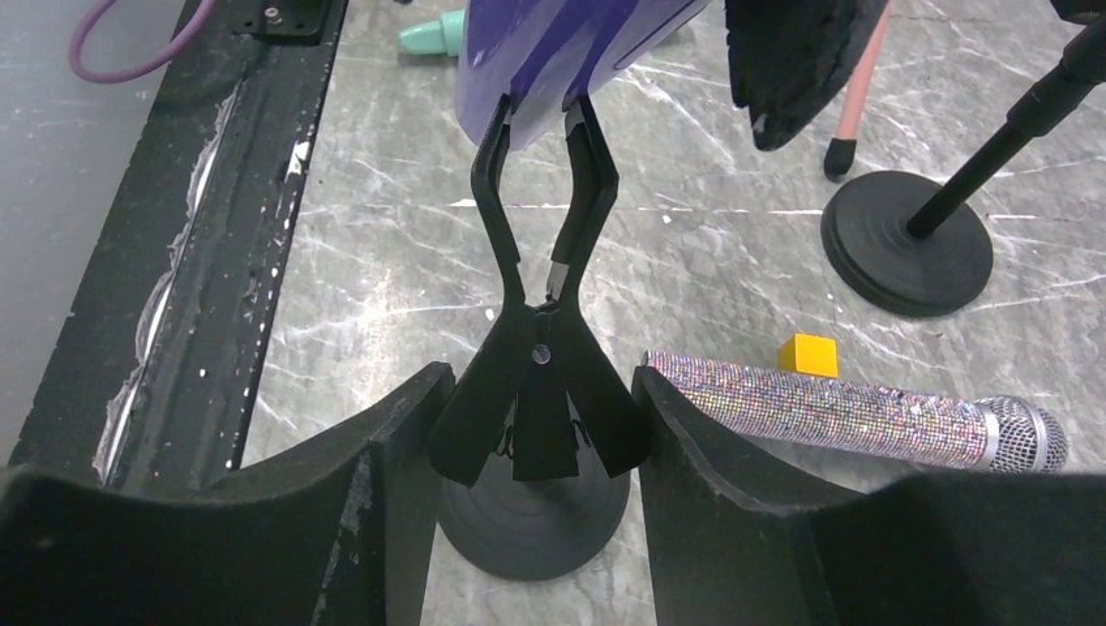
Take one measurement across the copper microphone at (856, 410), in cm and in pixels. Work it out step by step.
Real span ~ 3.8 cm
Endpoints: (851, 452), (860, 383)
Span in the image = sqrt((860 - 851)**2 + (452 - 383)**2) = 70 px
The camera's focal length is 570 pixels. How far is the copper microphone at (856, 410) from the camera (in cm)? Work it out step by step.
Depth = focal length * real span / span in the image = 570 * 3.8 / 70 = 30.9 cm
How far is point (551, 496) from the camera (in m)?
0.30
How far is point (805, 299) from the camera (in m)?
0.38
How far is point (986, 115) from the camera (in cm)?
46.8
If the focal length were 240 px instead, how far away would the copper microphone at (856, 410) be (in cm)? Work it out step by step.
Depth = focal length * real span / span in the image = 240 * 3.8 / 70 = 13.0 cm
